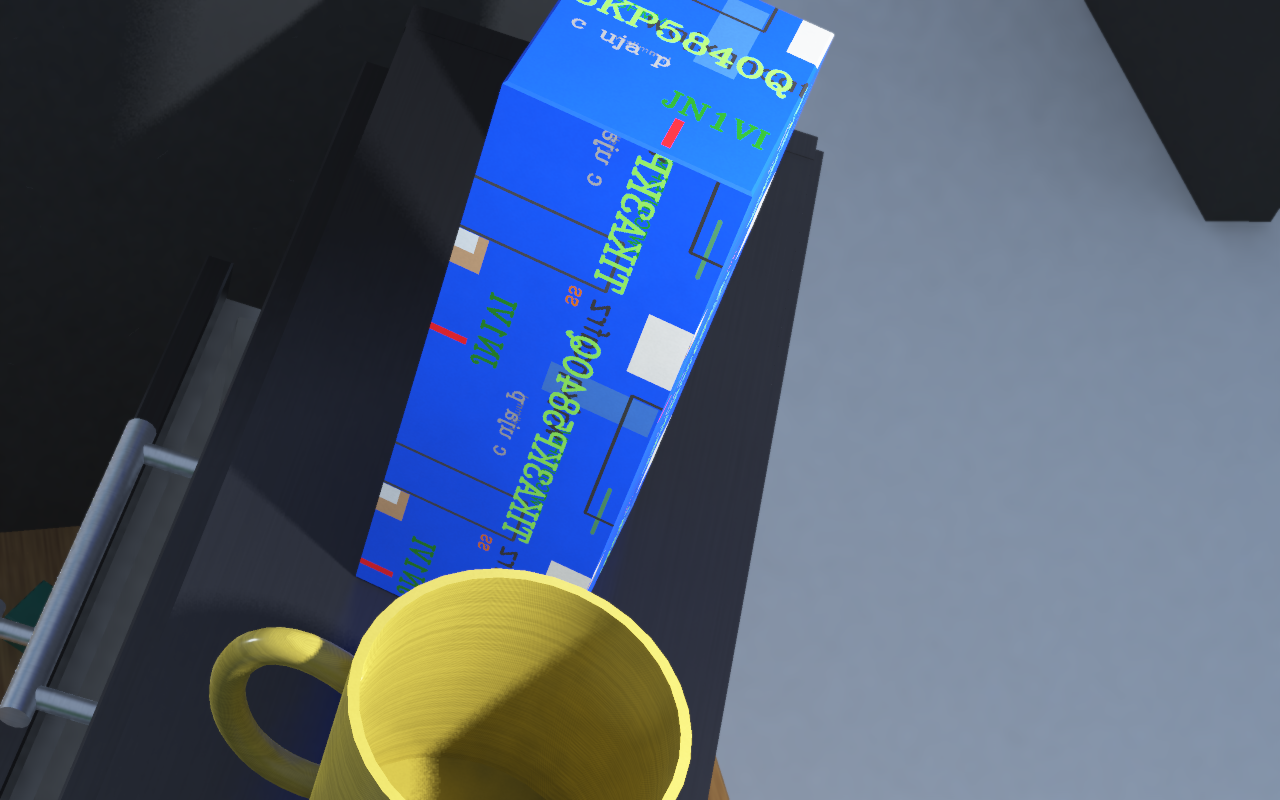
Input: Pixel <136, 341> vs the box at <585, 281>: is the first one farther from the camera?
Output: yes
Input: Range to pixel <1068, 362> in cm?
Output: It's 261.8 centimeters away.
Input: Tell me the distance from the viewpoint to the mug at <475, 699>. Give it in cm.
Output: Estimated at 67.0 centimeters.
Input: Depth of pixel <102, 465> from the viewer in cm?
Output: Maybe 118.6 centimeters.
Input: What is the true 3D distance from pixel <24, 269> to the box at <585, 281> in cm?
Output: It comes to 51.8 centimeters.
